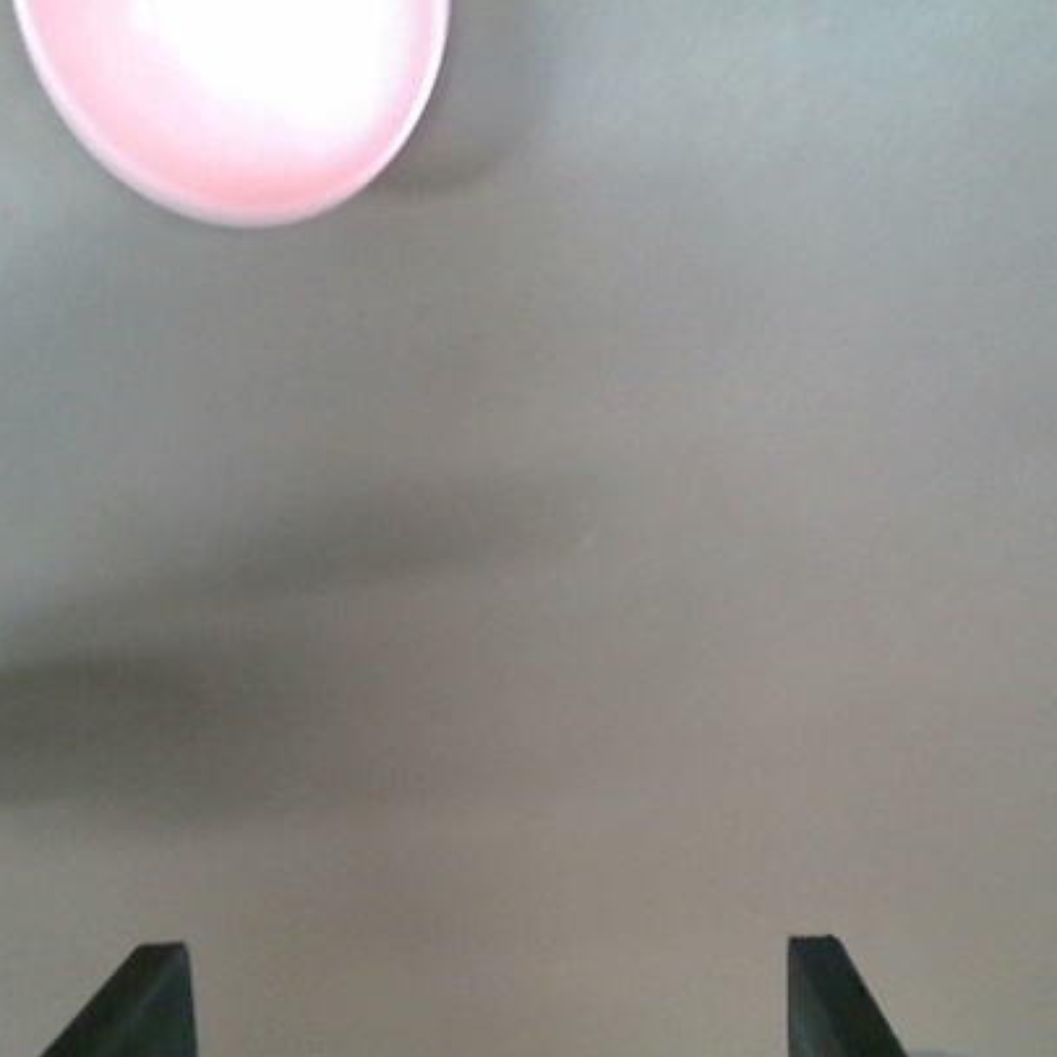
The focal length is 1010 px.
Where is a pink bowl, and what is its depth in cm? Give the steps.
Location: (233, 69)
Edge pixels: (45, 90), (431, 90)
Apparent span = 431 - 45 = 386 px
Real span ~ 12.7 cm
Distance = focal length * real span / apparent span = 1010 * 12.7 / 386 = 33.2 cm
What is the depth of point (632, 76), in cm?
36.5
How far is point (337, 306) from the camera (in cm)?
40.4
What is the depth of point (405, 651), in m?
0.470
